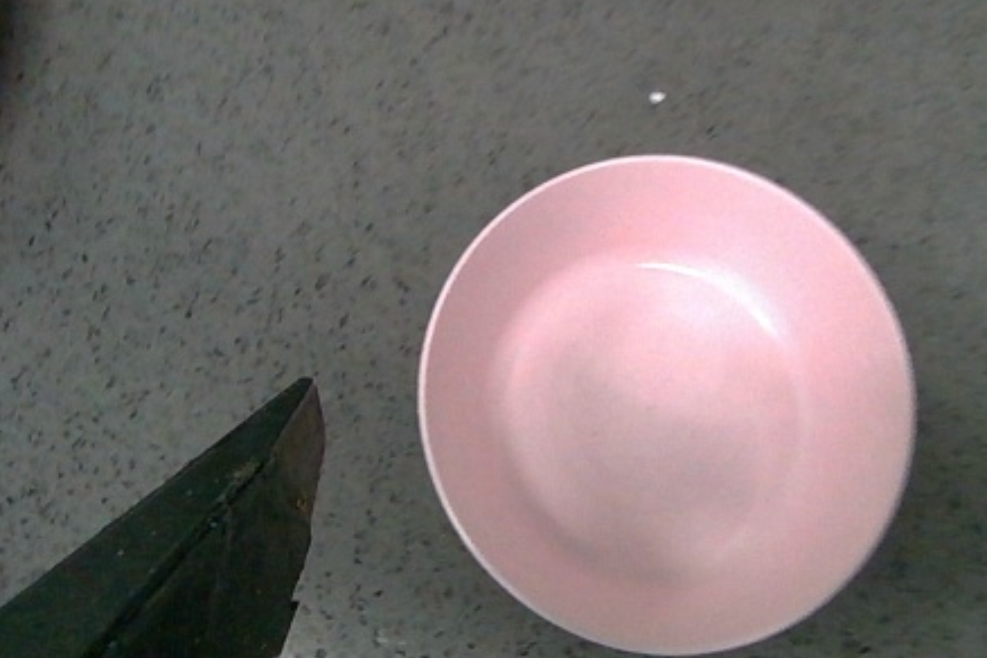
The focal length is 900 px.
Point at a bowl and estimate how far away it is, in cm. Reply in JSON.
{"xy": [670, 406], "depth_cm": 25.9}
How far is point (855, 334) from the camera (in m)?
0.241
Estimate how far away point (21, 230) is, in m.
0.273
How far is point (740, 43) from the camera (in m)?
0.307
